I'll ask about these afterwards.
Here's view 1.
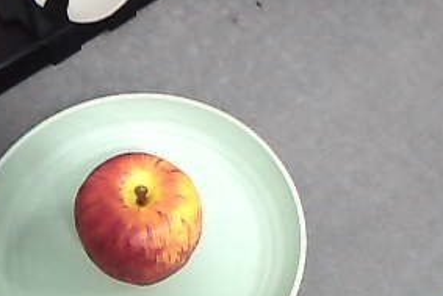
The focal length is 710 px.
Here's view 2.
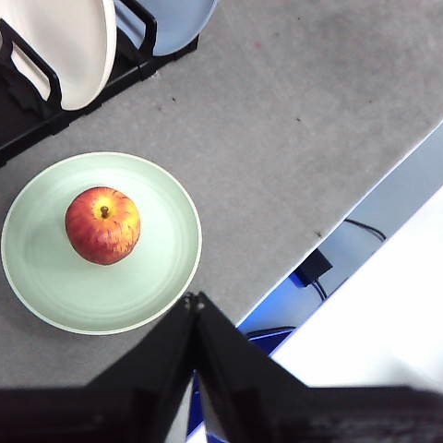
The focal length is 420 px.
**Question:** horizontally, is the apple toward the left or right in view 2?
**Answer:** left

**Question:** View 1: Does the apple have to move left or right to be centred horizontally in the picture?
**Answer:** right

